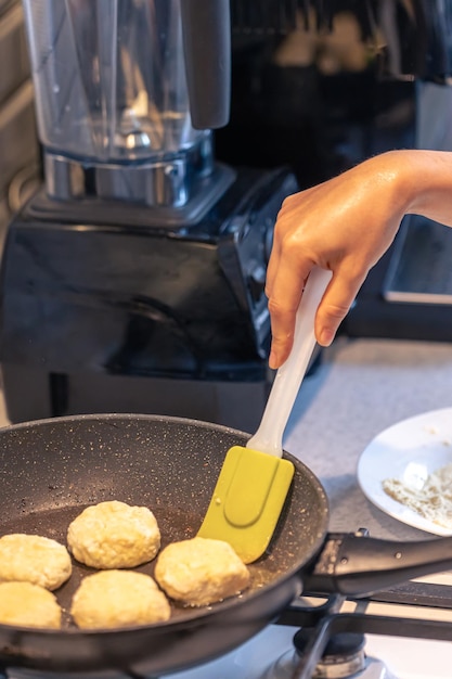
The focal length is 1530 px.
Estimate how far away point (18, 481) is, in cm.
120.2
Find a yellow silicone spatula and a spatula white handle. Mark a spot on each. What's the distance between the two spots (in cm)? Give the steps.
Yellow silicone spatula: at (263, 451), depth ≈ 113.2 cm
Spatula white handle: at (292, 369), depth ≈ 114.4 cm
Gap across the image ≈ 6.5 cm
Depth gap = 114.4 − 113.2 = 1.2 cm
Straight-line distance = √(gap across the image² + depth gap²) = √(6.5² + 1.2²) = 6.6 cm
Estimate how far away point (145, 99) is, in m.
1.425
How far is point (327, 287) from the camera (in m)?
1.110
